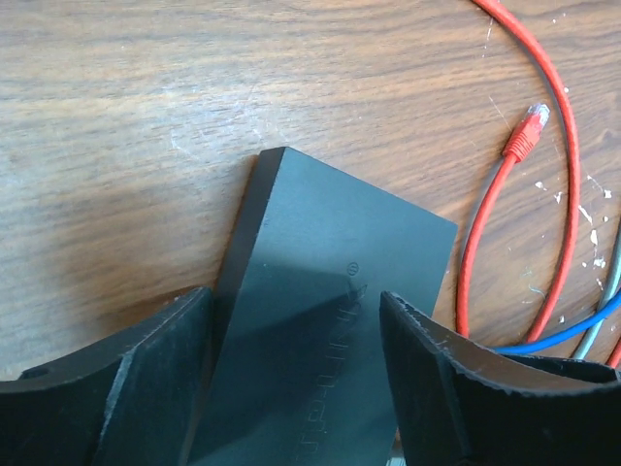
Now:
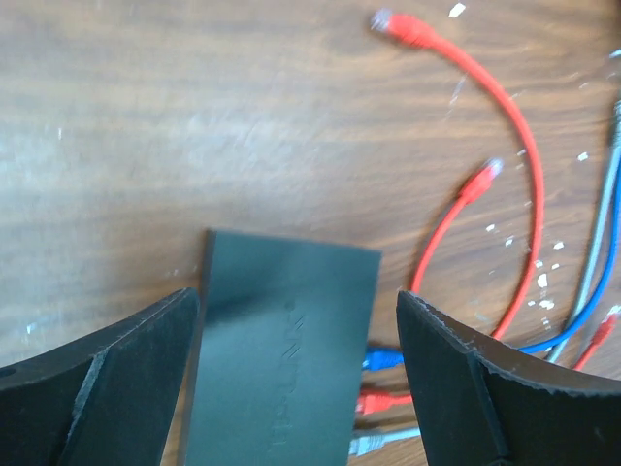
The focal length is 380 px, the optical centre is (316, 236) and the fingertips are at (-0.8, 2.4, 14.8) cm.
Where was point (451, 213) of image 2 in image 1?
[501, 173]
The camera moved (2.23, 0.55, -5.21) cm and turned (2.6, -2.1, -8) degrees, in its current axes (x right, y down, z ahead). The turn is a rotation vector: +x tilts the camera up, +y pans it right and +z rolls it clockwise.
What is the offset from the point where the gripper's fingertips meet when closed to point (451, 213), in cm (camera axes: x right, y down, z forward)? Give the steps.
In image 1: (501, 173)
Lens distortion: small
Corrected for the turn = (501, 173) rotated by (-2.6, 2.1, 8) degrees = (523, 217)
Shift in x = 523 - 451 = 72 px
Pixels from centre = 523 - 316 = 207 px
Depth = (focal length * move right - pixels from centre * move ahead) / shift = (380 * 2.23 - 207 * (-5.21)) / 72 = (847.4 - (-1078.47)) / 72 = 1925.87 / 72 = 26.7 cm
Right of the camera = (x - centre x) * depth / focal length = (451 - 316) * 26.7 / 380 = 9.5 cm
Down from the camera = (y - centre y) * depth / focal length = (213 - 236) * 26.7 / 380 = -1.6 cm
From the fingertips = (right, down, depth) - fingertips = (9.5, -1.6, 26.7) - (-0.8, 2.4, 14.8) = (10.3, -4.0, 11.9) cm
If I closed now, would that point be between the fingertips? no
